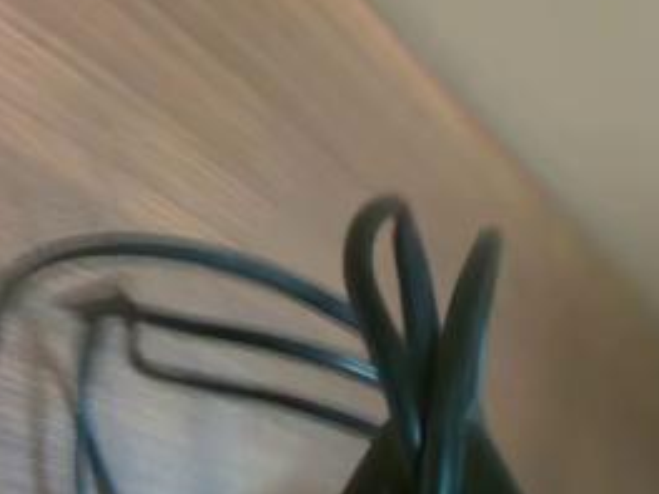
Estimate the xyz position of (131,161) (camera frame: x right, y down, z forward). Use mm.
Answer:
(-77, -34, 334)

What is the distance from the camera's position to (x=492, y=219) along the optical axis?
1.781 feet

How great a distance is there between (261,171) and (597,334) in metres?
0.397

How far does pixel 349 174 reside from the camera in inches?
17.04

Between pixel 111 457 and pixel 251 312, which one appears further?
pixel 251 312

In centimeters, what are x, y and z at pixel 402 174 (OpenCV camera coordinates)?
(4.3, -4.2, 46.8)

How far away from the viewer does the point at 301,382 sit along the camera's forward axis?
0.404 m

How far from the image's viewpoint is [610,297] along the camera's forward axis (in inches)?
27.22

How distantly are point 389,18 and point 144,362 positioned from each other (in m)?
0.245

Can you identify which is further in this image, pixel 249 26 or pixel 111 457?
pixel 249 26

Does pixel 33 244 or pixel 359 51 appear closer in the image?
pixel 33 244

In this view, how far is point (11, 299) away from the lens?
0.978 ft

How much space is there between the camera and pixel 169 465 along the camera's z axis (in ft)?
1.137

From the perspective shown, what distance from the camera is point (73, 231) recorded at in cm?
31.6

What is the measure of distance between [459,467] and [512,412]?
1.631 ft

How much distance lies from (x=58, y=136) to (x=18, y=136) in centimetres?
1.5

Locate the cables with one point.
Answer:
(384,319)

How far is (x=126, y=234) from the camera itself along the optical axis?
13.06 inches
